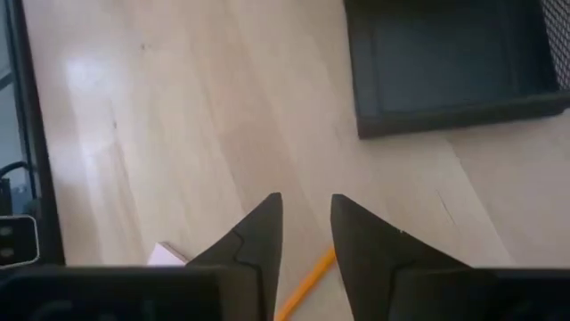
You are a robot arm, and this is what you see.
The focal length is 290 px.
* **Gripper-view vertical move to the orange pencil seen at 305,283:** Down.
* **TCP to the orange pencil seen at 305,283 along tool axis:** 52 mm.
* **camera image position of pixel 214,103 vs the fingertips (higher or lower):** Higher.
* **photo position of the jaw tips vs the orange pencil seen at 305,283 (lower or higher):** Higher.
